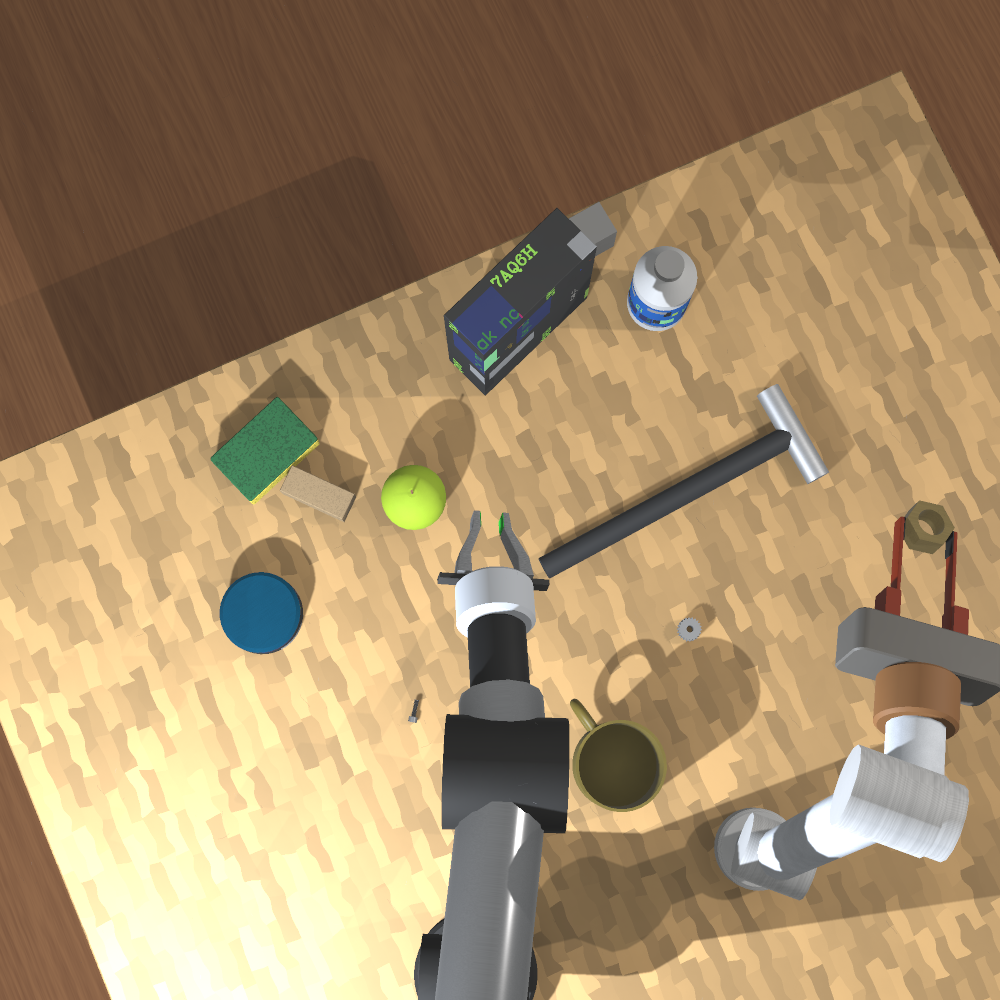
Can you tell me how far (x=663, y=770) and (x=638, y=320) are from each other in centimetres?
48.8

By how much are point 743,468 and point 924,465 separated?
20.1cm

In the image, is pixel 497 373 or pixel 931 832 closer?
pixel 931 832

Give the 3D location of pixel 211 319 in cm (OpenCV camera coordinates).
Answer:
(-46.5, -29.1, 267.6)

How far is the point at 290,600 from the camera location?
1.741m

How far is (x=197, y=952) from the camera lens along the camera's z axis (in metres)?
1.721

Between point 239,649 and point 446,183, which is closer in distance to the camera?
point 239,649

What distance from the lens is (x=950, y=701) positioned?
1.335 meters

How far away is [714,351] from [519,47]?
1116 mm

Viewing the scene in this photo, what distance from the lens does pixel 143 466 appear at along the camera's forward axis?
1798 millimetres

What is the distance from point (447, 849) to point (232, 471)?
45.9 cm

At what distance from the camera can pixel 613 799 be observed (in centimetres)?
174.1

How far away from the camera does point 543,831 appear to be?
138.8cm

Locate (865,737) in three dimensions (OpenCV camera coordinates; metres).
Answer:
(0.387, 0.251, 1.754)

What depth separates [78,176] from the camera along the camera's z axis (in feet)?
8.899

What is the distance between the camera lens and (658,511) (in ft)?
5.796

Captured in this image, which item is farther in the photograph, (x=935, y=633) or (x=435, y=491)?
(x=435, y=491)

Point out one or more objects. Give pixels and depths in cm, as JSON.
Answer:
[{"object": "bottle", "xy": [661, 288], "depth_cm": 170.6}, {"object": "hammer", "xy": [700, 484], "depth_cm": 177.0}]
